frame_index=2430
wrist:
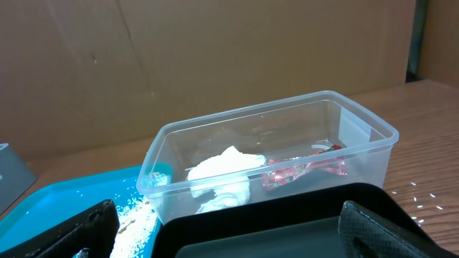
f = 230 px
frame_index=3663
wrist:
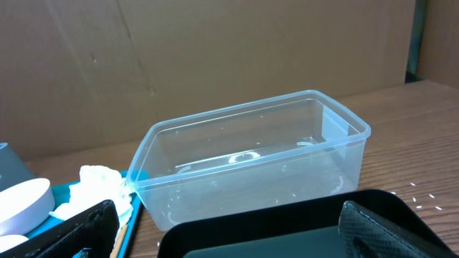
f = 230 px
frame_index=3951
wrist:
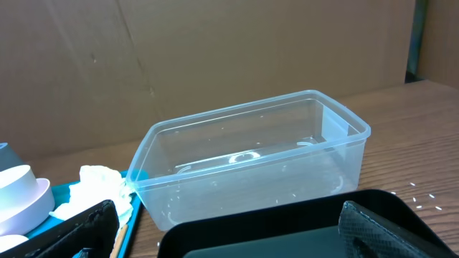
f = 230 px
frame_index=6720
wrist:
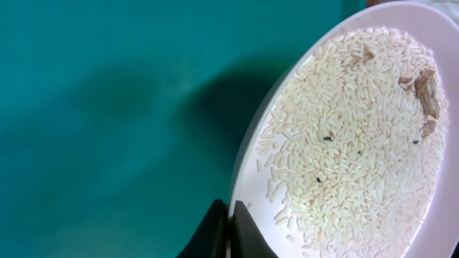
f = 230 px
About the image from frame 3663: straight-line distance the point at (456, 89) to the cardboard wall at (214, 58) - 56.3cm
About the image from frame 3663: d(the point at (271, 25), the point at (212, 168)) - 40.7cm
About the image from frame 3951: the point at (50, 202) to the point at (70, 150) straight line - 29.6cm
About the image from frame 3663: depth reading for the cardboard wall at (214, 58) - 56.4cm
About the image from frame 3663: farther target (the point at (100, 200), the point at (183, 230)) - The point at (100, 200)
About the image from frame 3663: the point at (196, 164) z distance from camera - 46.9cm
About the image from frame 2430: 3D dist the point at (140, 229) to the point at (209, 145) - 18.7cm
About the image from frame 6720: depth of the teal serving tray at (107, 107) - 15.5cm
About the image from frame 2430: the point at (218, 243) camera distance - 29.1cm
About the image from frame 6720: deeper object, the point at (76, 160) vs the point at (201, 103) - The point at (201, 103)
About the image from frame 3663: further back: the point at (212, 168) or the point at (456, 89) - The point at (456, 89)
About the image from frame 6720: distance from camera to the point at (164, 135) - 17.1cm
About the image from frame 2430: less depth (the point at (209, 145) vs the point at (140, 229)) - The point at (140, 229)
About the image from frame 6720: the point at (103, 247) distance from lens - 16.3cm
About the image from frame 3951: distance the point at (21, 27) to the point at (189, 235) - 58.5cm
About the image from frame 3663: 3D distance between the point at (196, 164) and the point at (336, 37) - 44.5cm
